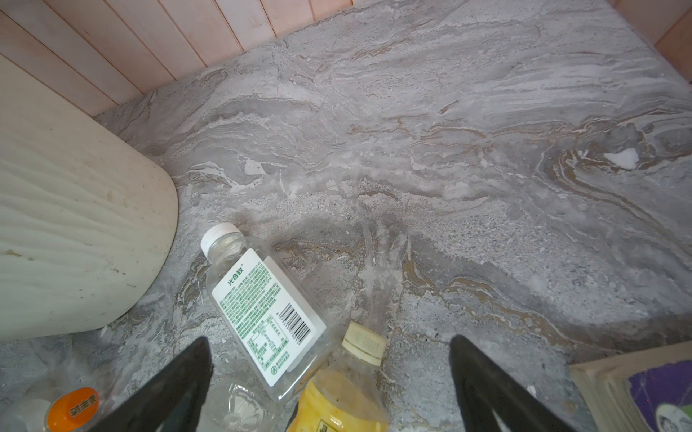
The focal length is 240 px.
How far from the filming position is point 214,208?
30.4 centimetres

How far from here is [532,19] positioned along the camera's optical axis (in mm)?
269

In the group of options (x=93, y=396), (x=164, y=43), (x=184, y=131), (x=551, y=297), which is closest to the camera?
(x=551, y=297)

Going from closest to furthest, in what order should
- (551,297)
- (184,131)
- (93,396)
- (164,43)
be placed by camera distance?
(551,297)
(93,396)
(184,131)
(164,43)

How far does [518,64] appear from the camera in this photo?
0.26 metres

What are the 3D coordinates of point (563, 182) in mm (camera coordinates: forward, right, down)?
(208, 203, -24)

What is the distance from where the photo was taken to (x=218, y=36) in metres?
0.41

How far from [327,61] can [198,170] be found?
8.96 inches

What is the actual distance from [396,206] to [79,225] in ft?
0.94

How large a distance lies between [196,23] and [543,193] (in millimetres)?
517

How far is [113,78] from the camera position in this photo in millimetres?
444

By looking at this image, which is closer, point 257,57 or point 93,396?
point 93,396

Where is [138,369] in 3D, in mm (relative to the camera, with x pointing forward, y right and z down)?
(258, -202, 158)

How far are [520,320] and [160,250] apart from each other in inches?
14.28

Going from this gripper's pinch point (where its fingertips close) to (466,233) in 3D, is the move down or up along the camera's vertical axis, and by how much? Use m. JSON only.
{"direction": "up", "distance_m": 0.032}

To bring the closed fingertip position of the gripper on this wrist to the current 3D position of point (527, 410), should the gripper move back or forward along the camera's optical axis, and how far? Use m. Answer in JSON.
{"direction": "back", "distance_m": 0.035}

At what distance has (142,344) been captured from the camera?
0.876 feet

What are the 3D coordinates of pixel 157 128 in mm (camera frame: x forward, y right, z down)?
(392, -277, -127)

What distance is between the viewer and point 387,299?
0.21m

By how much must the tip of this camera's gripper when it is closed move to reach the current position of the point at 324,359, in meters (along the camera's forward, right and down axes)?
(0.086, -0.002, 0.053)

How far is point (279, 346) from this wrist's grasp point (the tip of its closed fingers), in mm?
110

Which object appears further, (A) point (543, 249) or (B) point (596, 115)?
(B) point (596, 115)

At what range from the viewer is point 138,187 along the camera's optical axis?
10.52 inches

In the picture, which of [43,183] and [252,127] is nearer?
[43,183]

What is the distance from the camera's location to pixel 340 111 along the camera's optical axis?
301mm

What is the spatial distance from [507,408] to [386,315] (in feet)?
0.49

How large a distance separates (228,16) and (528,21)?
1.356ft
